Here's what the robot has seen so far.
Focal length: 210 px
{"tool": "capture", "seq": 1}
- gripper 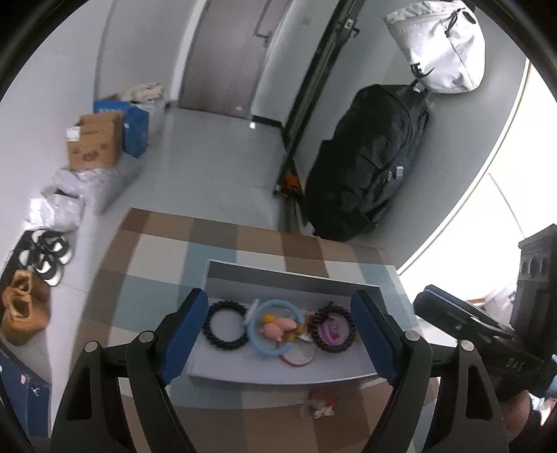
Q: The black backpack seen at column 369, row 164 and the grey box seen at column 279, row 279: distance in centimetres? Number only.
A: 36.0
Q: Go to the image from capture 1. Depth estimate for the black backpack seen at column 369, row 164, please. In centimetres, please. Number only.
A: 41.9
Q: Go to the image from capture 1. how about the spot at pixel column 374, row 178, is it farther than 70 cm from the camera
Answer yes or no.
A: No.
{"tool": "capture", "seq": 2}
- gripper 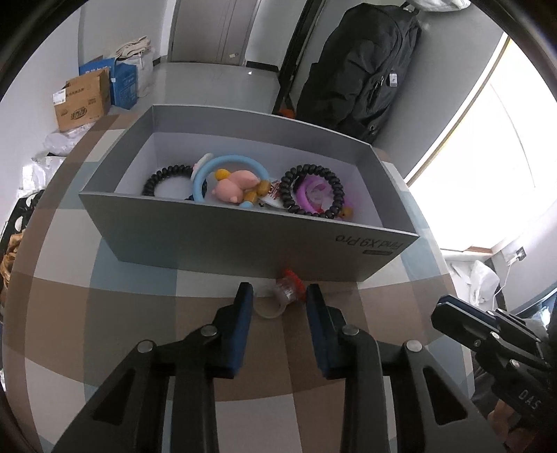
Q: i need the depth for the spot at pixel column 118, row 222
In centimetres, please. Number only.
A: 8.2
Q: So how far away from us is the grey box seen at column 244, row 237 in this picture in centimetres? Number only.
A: 9.8
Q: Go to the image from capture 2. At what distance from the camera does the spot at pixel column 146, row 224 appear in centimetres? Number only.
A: 8.5
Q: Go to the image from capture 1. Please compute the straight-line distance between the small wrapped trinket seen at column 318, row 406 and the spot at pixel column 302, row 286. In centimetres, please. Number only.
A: 12.2
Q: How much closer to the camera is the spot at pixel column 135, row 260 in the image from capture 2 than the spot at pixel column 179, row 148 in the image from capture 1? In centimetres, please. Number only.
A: 113.9
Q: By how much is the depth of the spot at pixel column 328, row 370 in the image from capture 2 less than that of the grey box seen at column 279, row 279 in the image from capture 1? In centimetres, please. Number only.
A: 13.0
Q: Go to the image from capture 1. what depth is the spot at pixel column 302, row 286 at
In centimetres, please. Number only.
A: 20.4
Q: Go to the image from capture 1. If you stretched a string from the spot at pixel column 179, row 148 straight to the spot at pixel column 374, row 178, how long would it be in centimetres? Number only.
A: 129.4
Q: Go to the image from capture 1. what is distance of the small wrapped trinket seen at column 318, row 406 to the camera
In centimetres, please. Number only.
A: 15.0
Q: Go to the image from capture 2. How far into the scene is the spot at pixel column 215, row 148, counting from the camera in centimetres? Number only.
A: 15.7
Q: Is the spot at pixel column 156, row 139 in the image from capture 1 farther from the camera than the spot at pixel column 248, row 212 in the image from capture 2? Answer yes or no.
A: Yes.
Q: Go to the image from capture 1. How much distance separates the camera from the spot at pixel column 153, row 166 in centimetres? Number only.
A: 103.2
